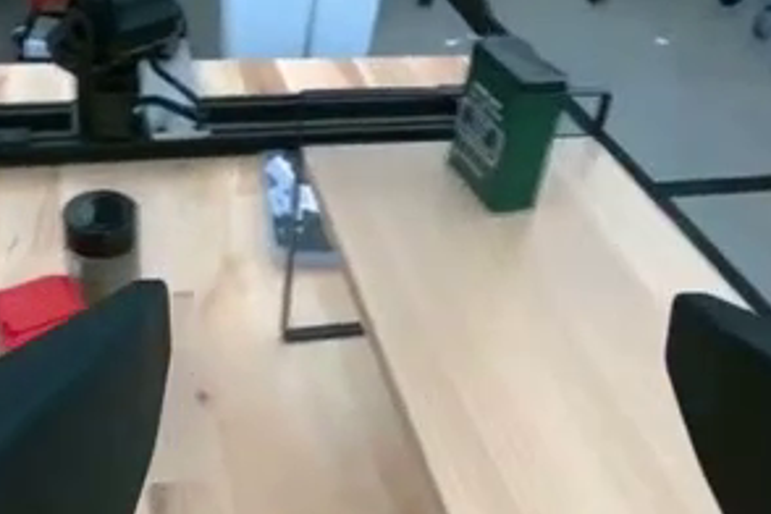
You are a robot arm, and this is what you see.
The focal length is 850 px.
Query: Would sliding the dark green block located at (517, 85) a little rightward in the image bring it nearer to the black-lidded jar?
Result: no
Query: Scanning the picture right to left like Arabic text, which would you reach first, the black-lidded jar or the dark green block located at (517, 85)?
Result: the dark green block
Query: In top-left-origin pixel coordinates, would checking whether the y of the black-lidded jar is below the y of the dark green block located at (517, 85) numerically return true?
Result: no
